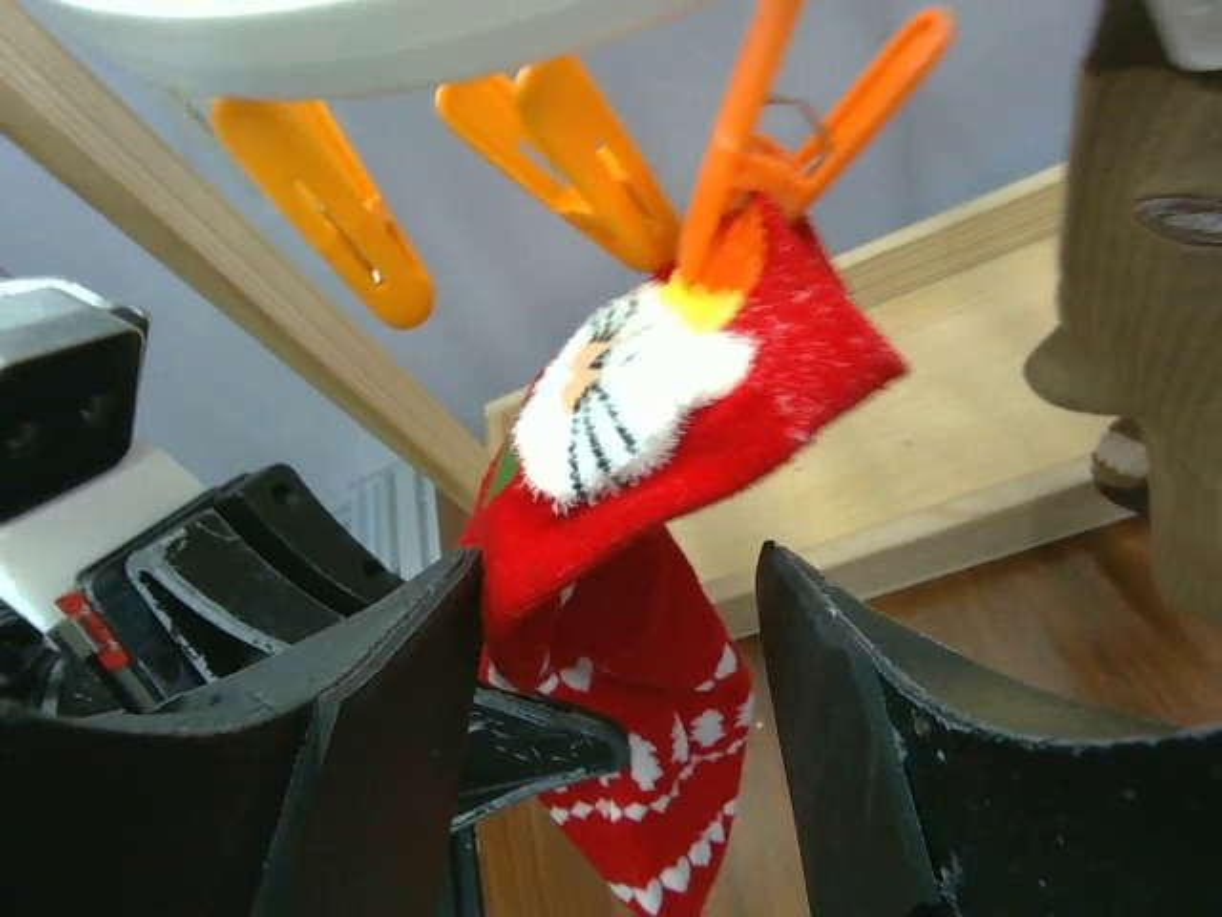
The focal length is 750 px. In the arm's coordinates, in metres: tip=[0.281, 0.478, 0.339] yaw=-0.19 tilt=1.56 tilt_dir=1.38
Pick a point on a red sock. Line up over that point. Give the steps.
Red sock: at (680, 396)
Going straight down, the gripper lands at: (619, 560)
Gap right in the image ≈ 0.024 m
Gap up in the image ≈ 0.008 m
Image right, in the arm's axes = (cos(yaw), sin(yaw)) = (cos(-0.19), sin(-0.19)) = (0.982, -0.189)
Image up, in the arm's axes = (-sin(yaw), cos(yaw)) = (0.189, 0.982)
Move = gap right · image right + gap up · image up = 0.024 · (0.982, -0.189) + 0.008 · (0.189, 0.982) = (0.025, 0.003) m
Target = tip + move = (0.281, 0.478) + (0.025, 0.003) = (0.306, 0.481) m
Length of the move = √(0.025² + 0.003²) = 0.025 m
Lined up before moving (within 0.02 m)? 0.025 ≥ 0.02, so no
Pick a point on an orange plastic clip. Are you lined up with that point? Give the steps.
Orange plastic clip: at (291, 144)
Going straight down, the gripper lands at: (619, 560)
Gap right in the image ≈ -0.041 m
Gap up in the image ≈ 0.064 m
Image right, in the arm's axes = (cos(yaw), sin(yaw)) = (cos(-0.19), sin(-0.19)) = (0.982, -0.189)
Image up, in the arm's axes = (-sin(yaw), cos(yaw)) = (0.189, 0.982)
Move = gap right · image right + gap up · image up = -0.041 · (0.982, -0.189) + 0.064 · (0.189, 0.982) = (-0.028, 0.071) m
Target = tip + move = (0.281, 0.478) + (-0.028, 0.071) = (0.253, 0.549) m
Length of the move = √((-0.028)² + 0.071²) = 0.076 m
Lined up (within 0.02 m)? 0.076 ≥ 0.02, so no
